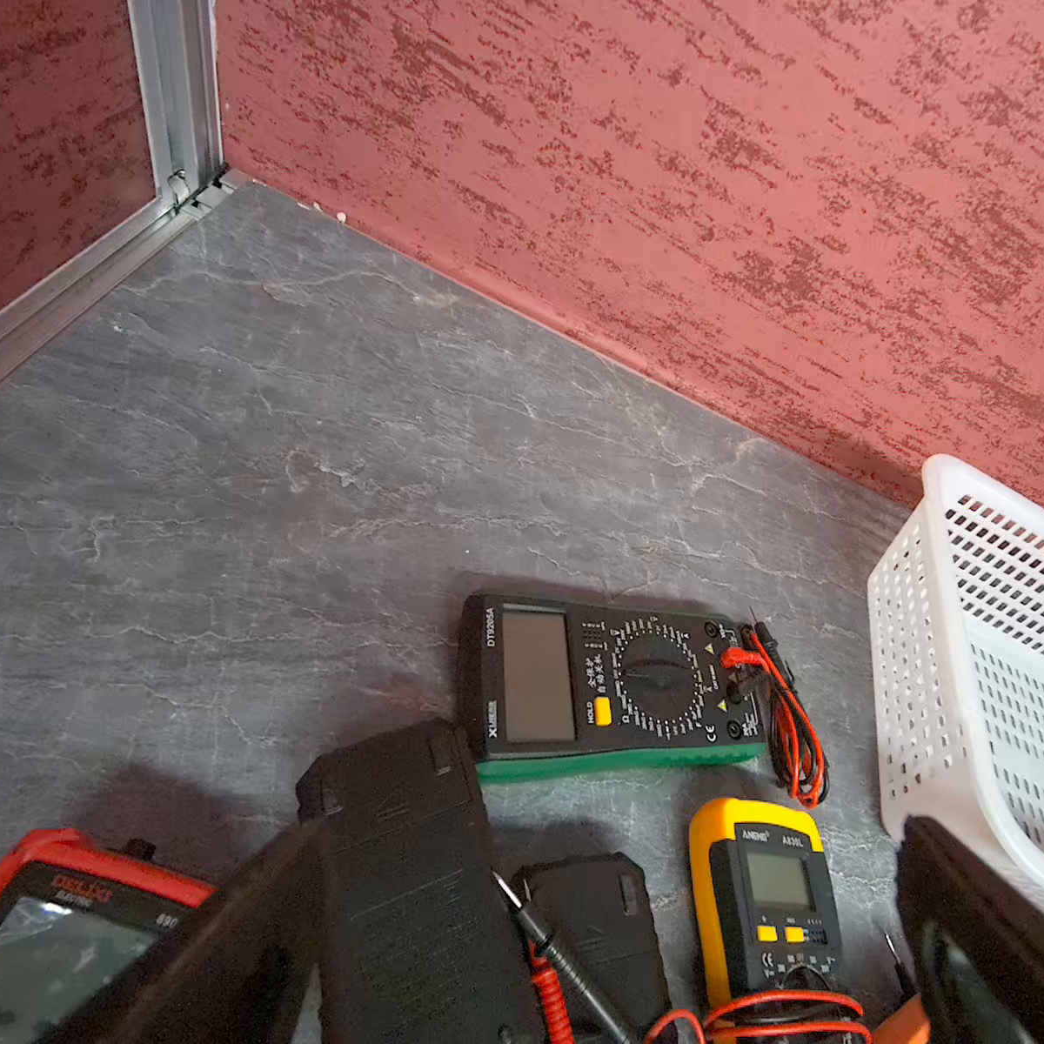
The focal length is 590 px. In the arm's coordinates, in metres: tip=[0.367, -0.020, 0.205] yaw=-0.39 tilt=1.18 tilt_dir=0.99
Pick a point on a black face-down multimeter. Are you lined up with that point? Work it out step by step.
Black face-down multimeter: at (404, 859)
Going straight down, the gripper lands at: (432, 934)
Offset right in the picture ~ -0.013 m
Offset up in the picture ~ 0.022 m
Picture right, in the arm's axes = (cos(yaw), sin(yaw)) = (cos(-0.39), sin(-0.39)) = (0.925, -0.380)
Picture up, in the arm's axes = (-sin(yaw), cos(yaw)) = (0.380, 0.925)
Move = offset right * picture right + offset up * picture up = -0.013 * (0.925, -0.380) + 0.022 * (0.380, 0.925) = (-0.004, 0.025) m
New position = tip + move = (0.367, -0.020) + (-0.004, 0.025) = (0.363, 0.005) m
Length of the move = sqrt((-0.004)**2 + 0.025**2) = 0.025 m
Lined up (within 0.02 m)? 0.025 >= 0.02, so no
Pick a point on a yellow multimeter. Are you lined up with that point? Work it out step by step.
Yellow multimeter: at (766, 886)
Going straight down, the gripper lands at: (432, 934)
Offset right in the picture ~ 0.154 m
Offset up in the picture ~ 0.023 m
Picture right, in the arm's axes = (cos(yaw), sin(yaw)) = (cos(-0.39), sin(-0.39)) = (0.925, -0.380)
Picture up, in the arm's axes = (-sin(yaw), cos(yaw)) = (0.380, 0.925)
Move = offset right * picture right + offset up * picture up = 0.154 * (0.925, -0.380) + 0.023 * (0.380, 0.925) = (0.151, -0.037) m
New position = tip + move = (0.367, -0.020) + (0.151, -0.037) = (0.518, -0.057) m
Length of the move = sqrt(0.151**2 + (-0.037)**2) = 0.155 m
Lined up (within 0.02 m)? 0.155 >= 0.02, so no
